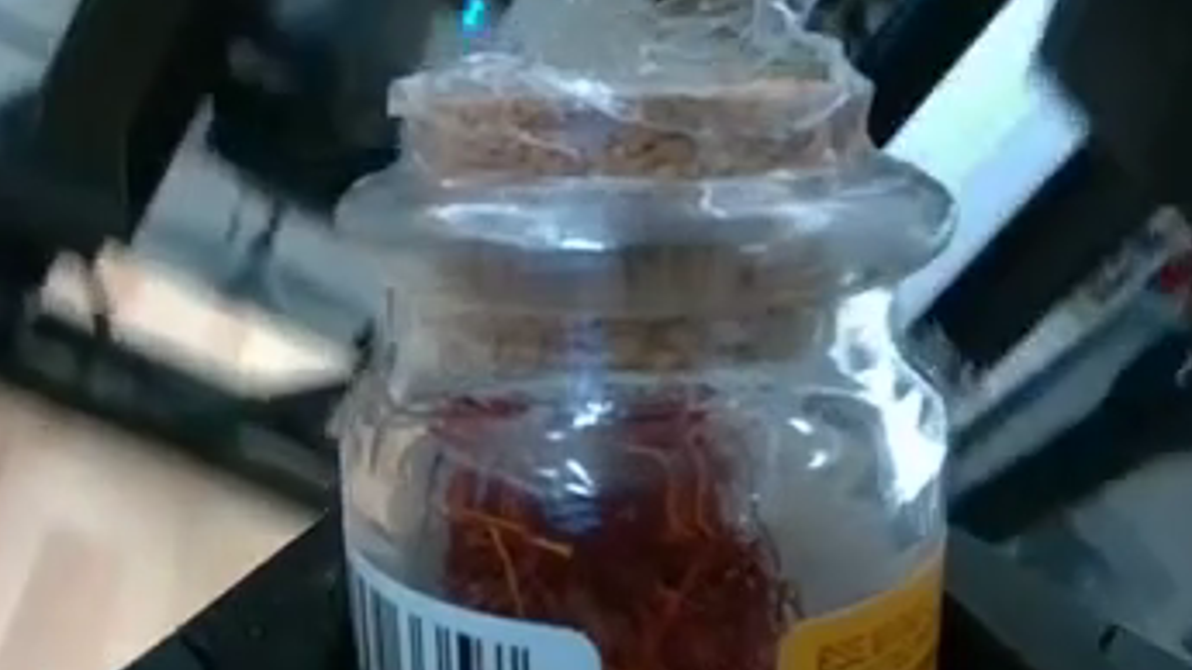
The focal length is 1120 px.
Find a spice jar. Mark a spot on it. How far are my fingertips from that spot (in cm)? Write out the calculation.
Where the fingertips would meet: at (603, 534), depth ≈ 11.0 cm
Spice jar: at (647, 416), depth ≈ 5.9 cm
Forward = object depth - fingertip depth = 5.9 - 11.0 = -5.1 cm
Right of the fingertips ≈ -0.2 cm
Down from the fingertips ≈ -1.5 cm
Total distance = sqrt(forward^2 + right^2 + down^2) = sqrt((-5.1)^2 + (-0.2)^2 + (-1.5)^2) = 5.3 cm
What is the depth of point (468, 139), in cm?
6.4
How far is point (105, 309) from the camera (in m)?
0.720
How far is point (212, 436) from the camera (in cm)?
69.0
